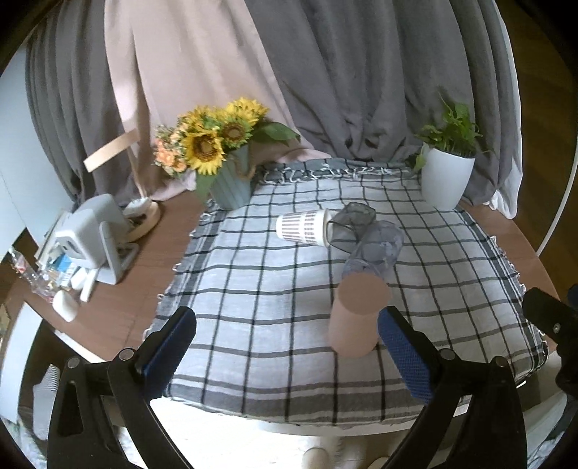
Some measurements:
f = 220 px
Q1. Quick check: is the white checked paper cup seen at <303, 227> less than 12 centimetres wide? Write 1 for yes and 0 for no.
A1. 1

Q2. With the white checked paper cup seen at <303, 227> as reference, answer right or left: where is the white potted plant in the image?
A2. right

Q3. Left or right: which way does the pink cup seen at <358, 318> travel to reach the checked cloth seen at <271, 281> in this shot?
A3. left

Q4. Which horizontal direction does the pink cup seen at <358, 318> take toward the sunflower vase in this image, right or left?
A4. left

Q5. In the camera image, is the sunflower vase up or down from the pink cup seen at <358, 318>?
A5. up

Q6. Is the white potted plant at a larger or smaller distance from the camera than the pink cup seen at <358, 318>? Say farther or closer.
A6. farther

